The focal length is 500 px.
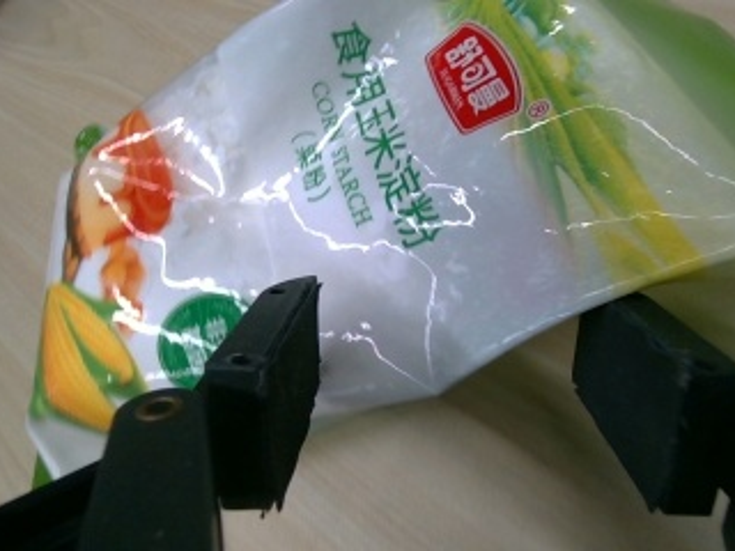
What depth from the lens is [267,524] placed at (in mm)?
141

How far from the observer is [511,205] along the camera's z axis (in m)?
0.088

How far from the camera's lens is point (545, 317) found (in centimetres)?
8.5

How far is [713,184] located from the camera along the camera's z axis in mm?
93

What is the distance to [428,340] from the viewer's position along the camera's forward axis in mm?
93

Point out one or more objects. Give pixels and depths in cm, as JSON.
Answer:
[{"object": "bag", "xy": [396, 196], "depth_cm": 9.5}]

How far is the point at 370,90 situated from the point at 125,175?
0.074m

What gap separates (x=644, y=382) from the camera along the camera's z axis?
0.239ft

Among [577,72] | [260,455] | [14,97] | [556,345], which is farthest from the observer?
[14,97]

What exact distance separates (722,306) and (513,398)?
5.5 cm

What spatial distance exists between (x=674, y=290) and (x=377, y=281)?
6.4 cm

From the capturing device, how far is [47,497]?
0.063 m

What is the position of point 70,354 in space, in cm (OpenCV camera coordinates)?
(-8.1, 2.2, 14.2)

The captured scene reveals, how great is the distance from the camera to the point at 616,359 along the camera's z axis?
0.080 m

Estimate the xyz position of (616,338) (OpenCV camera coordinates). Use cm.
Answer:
(4.1, 1.0, 8.0)

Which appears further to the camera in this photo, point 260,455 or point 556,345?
point 556,345

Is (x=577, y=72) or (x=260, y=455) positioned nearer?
(x=260, y=455)

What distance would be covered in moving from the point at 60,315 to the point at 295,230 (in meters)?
0.082
